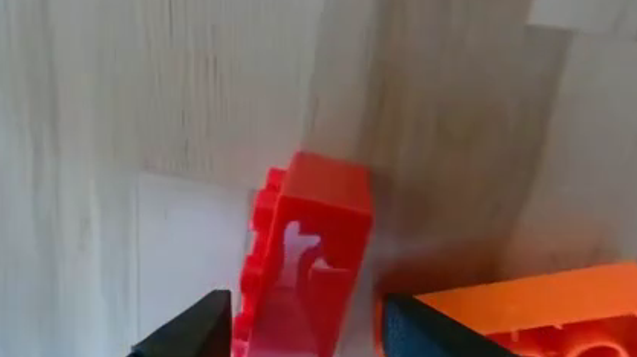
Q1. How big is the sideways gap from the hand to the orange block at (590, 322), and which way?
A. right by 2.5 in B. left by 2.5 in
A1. A.

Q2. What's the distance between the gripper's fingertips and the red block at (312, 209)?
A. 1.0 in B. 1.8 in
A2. A.

